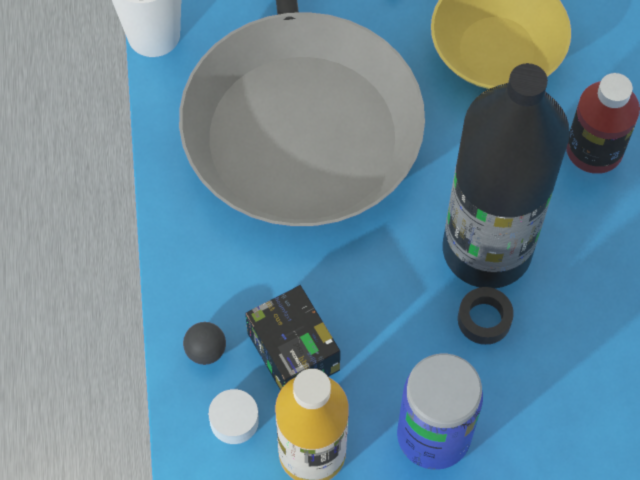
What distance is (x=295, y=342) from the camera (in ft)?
4.485

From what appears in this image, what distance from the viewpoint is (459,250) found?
4.610 ft

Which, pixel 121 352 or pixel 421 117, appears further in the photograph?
pixel 121 352

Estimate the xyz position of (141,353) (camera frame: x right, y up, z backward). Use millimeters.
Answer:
(-264, -168, -2235)

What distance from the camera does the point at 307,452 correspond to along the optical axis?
1.279 metres

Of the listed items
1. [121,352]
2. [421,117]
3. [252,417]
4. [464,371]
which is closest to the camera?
[464,371]

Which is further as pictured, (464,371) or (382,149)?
(382,149)

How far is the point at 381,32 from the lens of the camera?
61.86 inches

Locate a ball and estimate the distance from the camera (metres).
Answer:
(204, 343), 1.382 metres

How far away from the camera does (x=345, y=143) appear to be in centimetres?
151.0

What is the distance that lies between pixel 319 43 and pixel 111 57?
97.5cm

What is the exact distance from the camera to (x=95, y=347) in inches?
88.15

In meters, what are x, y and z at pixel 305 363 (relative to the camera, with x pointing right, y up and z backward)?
(-0.013, -0.111, -1.358)

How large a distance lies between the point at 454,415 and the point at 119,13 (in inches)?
21.12

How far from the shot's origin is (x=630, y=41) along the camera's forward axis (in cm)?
156.7

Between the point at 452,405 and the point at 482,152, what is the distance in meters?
0.212

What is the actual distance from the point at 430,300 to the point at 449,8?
316 millimetres

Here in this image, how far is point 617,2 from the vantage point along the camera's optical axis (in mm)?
1588
